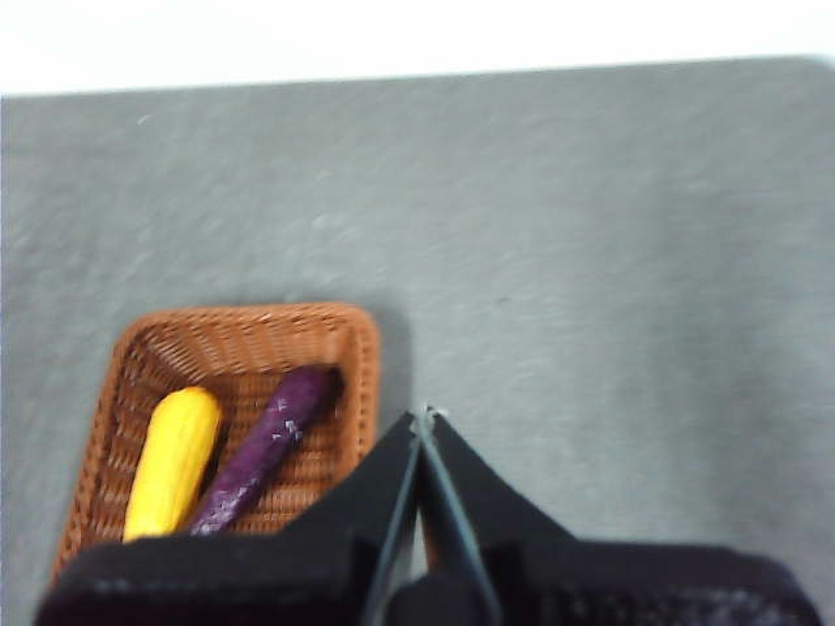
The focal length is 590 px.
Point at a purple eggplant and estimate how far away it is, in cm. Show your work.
Pixel: (268, 447)
Edges: (247, 437), (281, 463)
Size in the image = √((281 - 247)² + (463 - 437)²) = 43 px
Physical size ≈ 2.9 cm
Distance = focal length · physical size / size in the image = 590 · 2.9 / 43 = 39.8 cm
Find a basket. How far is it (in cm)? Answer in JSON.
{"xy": [359, 359], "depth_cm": 42.9}
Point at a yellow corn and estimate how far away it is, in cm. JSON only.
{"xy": [174, 459], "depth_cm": 39.9}
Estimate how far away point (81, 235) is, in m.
0.564
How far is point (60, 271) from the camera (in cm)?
54.4
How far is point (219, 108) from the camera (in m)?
0.639
